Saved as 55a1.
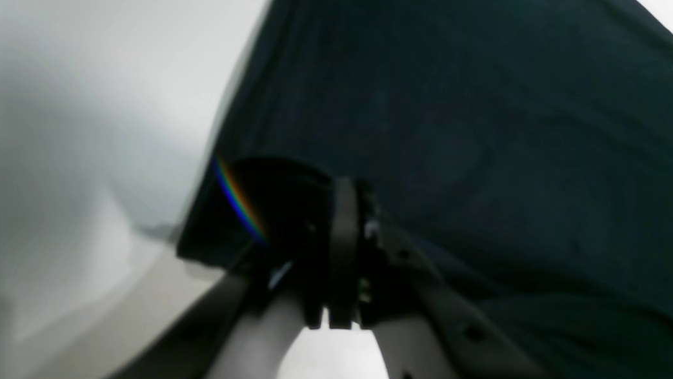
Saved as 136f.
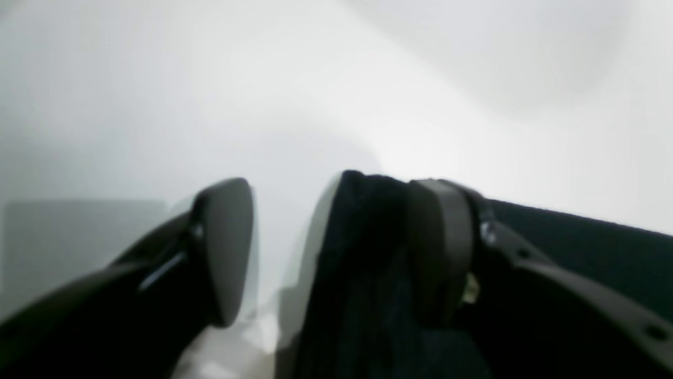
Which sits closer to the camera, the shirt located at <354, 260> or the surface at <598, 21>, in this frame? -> It's the shirt located at <354, 260>.
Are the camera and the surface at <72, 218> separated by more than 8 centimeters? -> Yes.
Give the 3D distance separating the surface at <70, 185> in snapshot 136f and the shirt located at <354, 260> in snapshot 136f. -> Looks like 10.4 centimeters.
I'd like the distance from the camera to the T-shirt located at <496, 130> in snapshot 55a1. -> Approximately 25.0 centimeters.
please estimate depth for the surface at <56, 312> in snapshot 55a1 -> Roughly 15.0 centimeters from the viewpoint.
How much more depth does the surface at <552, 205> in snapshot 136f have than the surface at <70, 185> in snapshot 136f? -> Depth difference is 2.0 centimeters.
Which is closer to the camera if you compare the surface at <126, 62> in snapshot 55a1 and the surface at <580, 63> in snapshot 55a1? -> It looks like the surface at <126, 62> in snapshot 55a1 is nearer.
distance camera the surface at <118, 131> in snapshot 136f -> It's roughly 12.7 centimeters from the lens.
